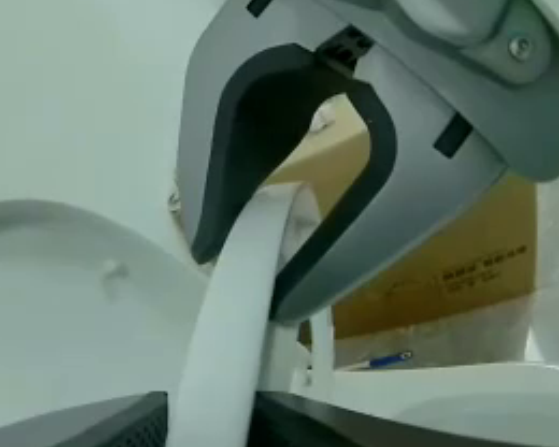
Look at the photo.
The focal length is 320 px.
Query: How much distance separates the camera from the surface at (158, 308)? Roughly is fine. Tell me briefly.
Result: Close to 37 cm.
Query: how far away is the surface at (289, 91) from the camera in this shot
Roughly is fine. Tell me briefly.
Result: Around 12 cm.
Query: The surface at (486, 69) and the surface at (280, 316): which of them is farther from the lens? Tell me briefly.
Result: The farther one is the surface at (280, 316).
Query: At what distance from the camera does the surface at (11, 11) appear? Roughly is fine. Tell me briefly.
Result: About 50 cm.
Query: Is the distance from the camera to the surface at (3, 329) greater than the distance to the surface at (170, 132)?
Result: no
